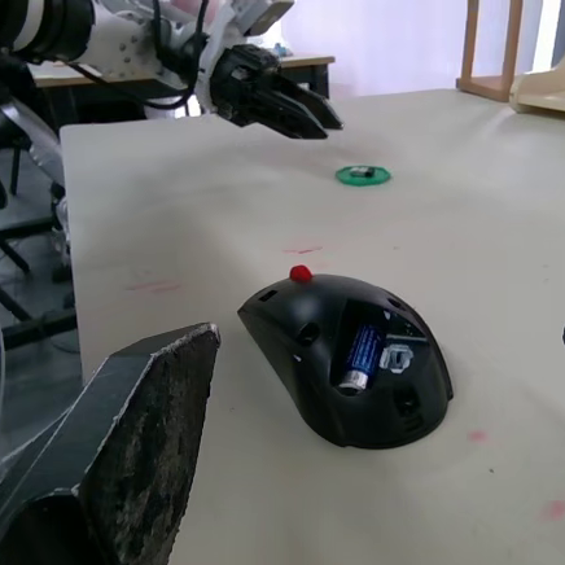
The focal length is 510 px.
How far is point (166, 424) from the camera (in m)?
0.074
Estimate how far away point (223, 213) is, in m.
0.380
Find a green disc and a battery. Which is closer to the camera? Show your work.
Green disc: at (353, 175), depth ≈ 43.4 cm
Battery: at (364, 355), depth ≈ 19.1 cm
Comparison: 19.1 < 43.4
Answer: battery
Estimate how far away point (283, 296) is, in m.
0.224
